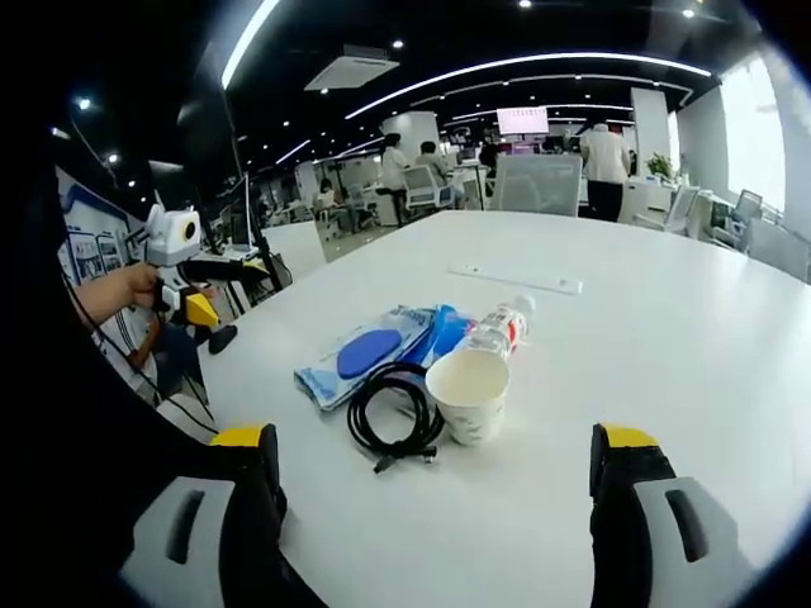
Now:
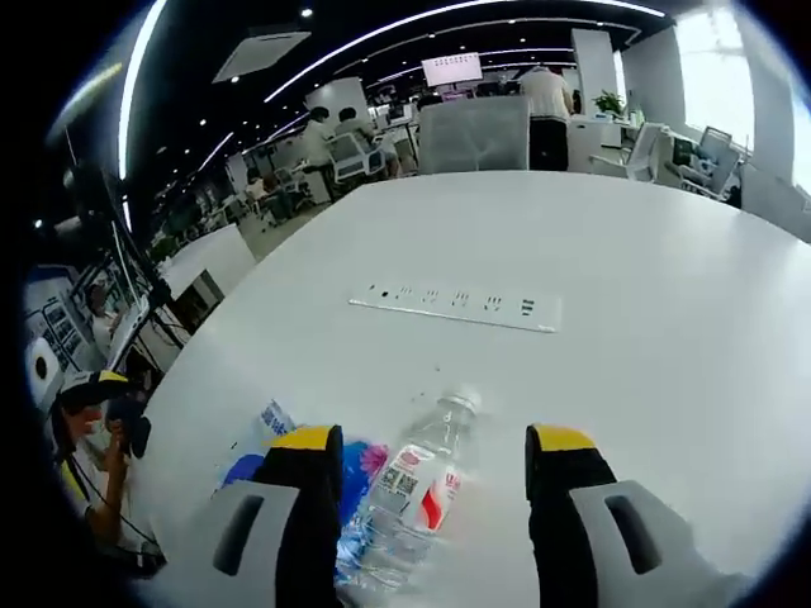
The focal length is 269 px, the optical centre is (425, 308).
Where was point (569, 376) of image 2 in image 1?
[582, 311]
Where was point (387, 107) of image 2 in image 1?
[459, 147]
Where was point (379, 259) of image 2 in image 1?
[467, 254]
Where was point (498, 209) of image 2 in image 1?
[550, 237]
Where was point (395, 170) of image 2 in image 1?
[462, 206]
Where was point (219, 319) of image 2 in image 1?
[325, 275]
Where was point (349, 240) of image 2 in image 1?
[441, 242]
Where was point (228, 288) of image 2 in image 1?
[295, 276]
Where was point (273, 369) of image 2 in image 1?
[389, 298]
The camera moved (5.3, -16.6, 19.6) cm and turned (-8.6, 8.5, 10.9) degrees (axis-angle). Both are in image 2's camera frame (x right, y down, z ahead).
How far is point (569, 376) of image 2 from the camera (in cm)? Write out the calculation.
Same point in image 1: (582, 311)
Lens distortion: too large to triangulate
Estimated depth ≈ 22.7 cm
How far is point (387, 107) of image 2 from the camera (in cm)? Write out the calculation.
Same point in image 1: (459, 147)
Lens distortion: too large to triangulate
Estimated depth ≈ 284.3 cm
